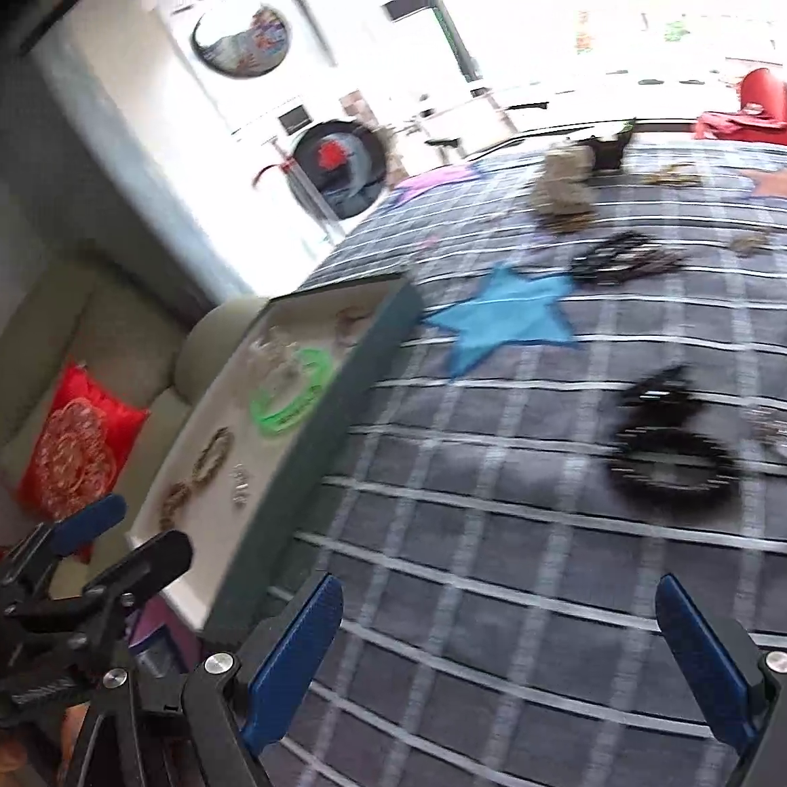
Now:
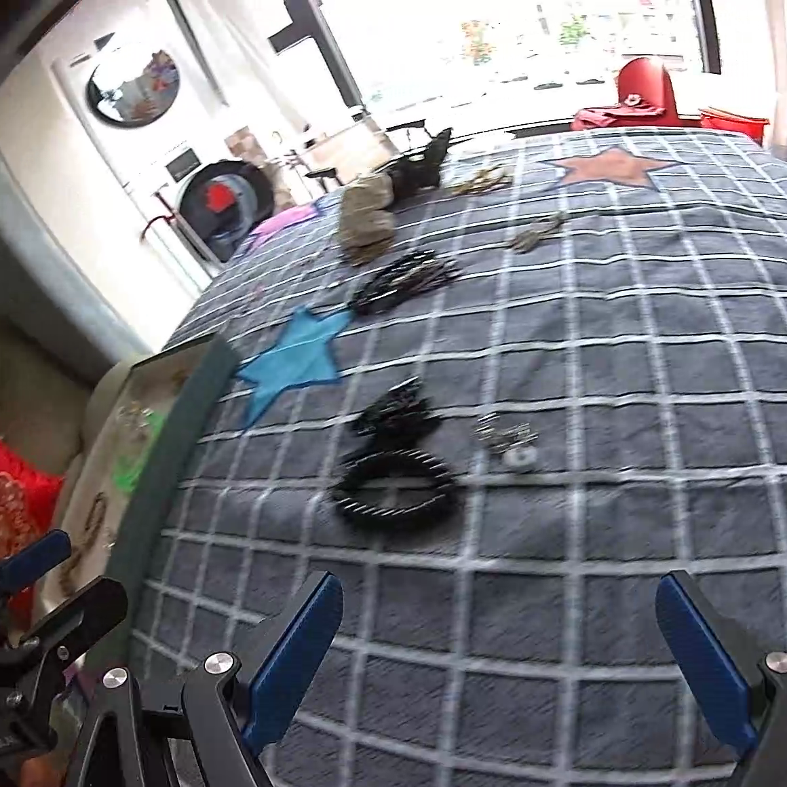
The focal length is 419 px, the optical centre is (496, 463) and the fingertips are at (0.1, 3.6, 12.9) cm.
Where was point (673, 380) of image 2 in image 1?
out of view
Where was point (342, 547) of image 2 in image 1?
[615, 518]
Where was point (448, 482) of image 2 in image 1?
[728, 464]
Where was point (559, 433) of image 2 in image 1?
out of view
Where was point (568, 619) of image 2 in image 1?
out of view
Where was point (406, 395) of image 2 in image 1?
[677, 373]
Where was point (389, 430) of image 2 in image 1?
[657, 405]
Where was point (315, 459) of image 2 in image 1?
[565, 422]
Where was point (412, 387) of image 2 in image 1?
[681, 366]
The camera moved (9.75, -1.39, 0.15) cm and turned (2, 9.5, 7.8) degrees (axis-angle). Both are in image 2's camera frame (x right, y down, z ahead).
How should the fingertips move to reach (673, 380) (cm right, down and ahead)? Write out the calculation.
Same point in image 1: out of view, so can't triangulate
Depth by eye ~ 18.4 cm
Right of the camera ~ 8.4 cm
Down from the camera ~ -3.9 cm
From the fingertips = (right, down, depth) - fingertips = (8.4, -3.9, 18.4) - (0.1, 3.6, 12.9) = (8.3, -7.5, 5.5) cm
Is that point where the fingertips would close? no
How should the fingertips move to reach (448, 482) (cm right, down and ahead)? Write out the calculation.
Same point in image 1: (728, 464)
Lens distortion: too large to triangulate
Depth by eye ~ 18.0 cm
Right of the camera = (x - centre x) * depth / focal length = (448 - 496) * 18.0 / 419 = -2.1 cm
Down from the camera = (y - centre y) * depth / focal length = (482 - 463) * 18.0 / 419 = 0.8 cm
From the fingertips = (right, down, depth) - fingertips = (-2.1, 0.8, 18.0) - (0.1, 3.6, 12.9) = (-2.2, -2.8, 5.1) cm
Is that point where the fingertips would close? no
